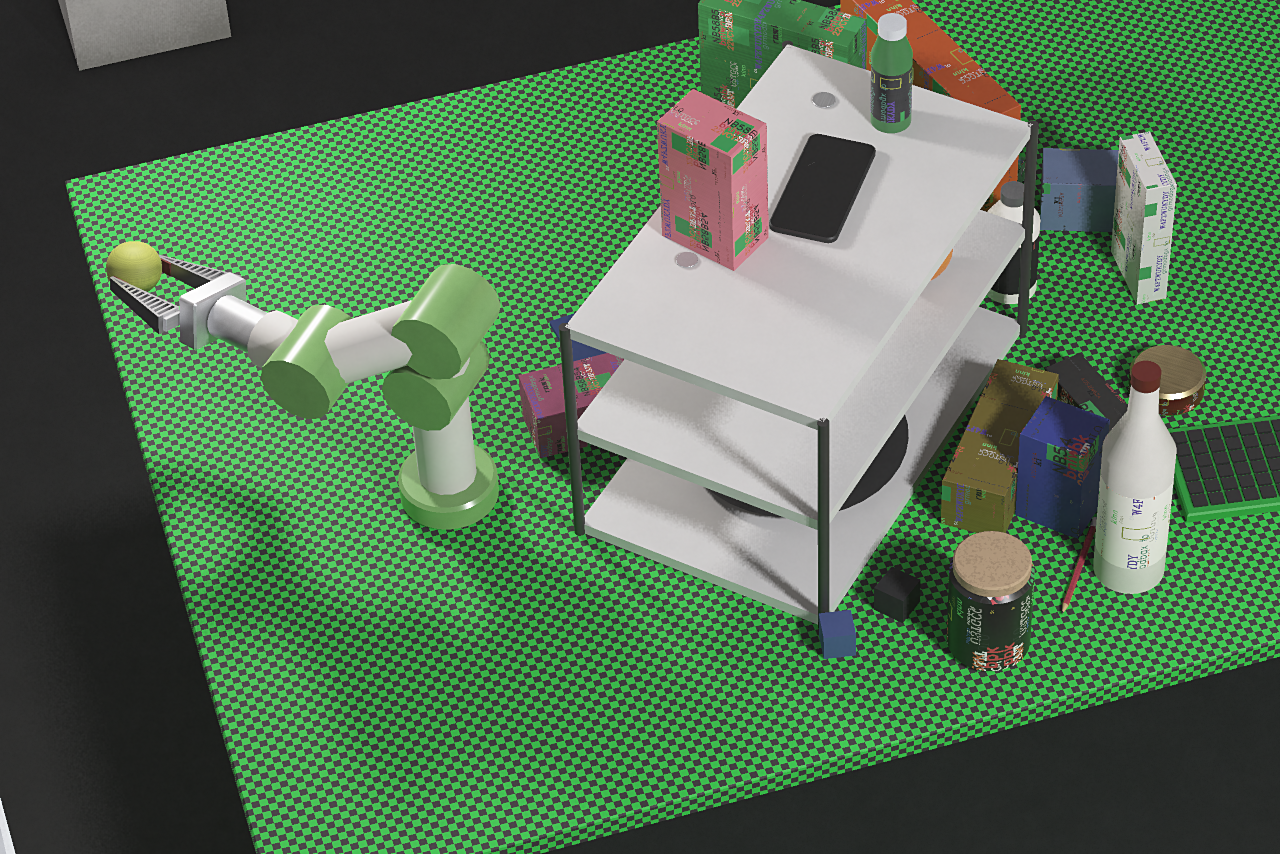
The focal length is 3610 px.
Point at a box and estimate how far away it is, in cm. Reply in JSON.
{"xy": [1060, 467], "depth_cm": 384.4}
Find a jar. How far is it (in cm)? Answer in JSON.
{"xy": [990, 601], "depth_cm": 370.2}
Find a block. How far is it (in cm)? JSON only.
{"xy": [897, 594], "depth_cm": 381.8}
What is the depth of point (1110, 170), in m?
4.201
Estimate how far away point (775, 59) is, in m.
4.106
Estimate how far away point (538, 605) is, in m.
3.874
